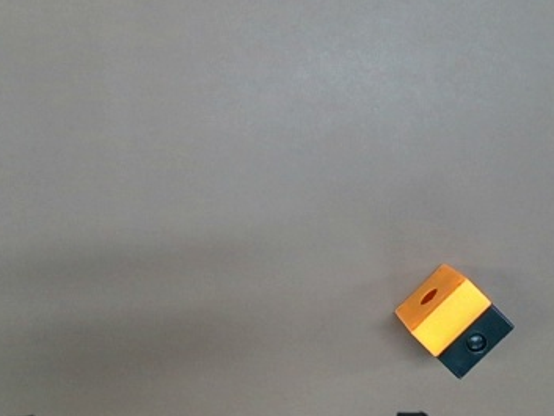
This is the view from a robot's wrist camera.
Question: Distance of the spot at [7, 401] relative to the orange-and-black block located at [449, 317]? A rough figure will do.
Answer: roughly 46 cm

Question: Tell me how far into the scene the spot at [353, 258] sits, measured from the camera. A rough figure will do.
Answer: Estimated at 63 cm.

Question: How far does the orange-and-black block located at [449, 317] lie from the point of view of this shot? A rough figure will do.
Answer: 56 cm or so.

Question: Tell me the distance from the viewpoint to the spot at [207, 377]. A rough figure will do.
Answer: I'd estimate 64 cm.

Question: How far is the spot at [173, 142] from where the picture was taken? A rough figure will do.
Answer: 61 cm from the camera.

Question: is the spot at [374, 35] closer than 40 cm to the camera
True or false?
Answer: False.

